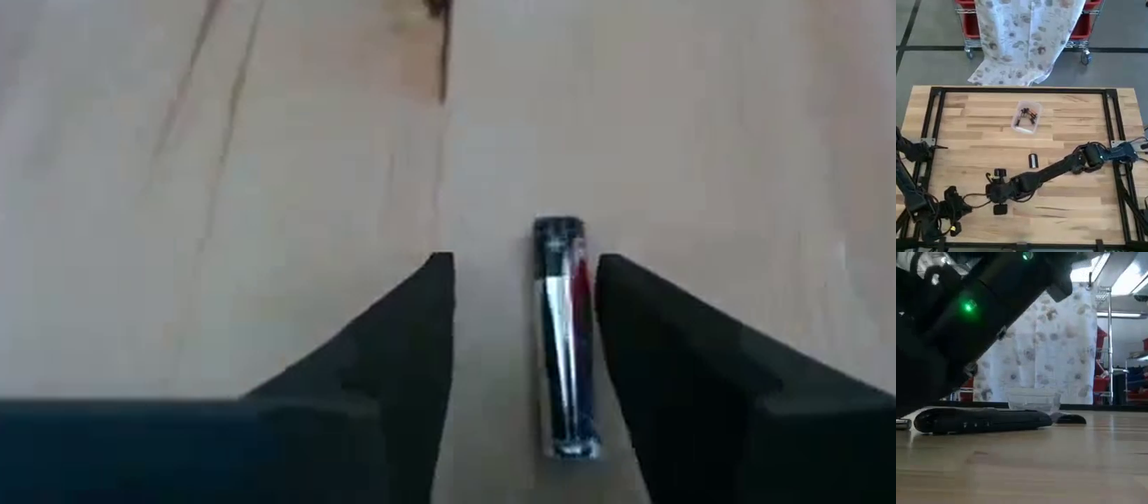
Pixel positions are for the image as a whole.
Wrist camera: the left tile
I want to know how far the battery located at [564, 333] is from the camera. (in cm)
9.1 centimeters
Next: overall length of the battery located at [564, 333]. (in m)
0.038 meters
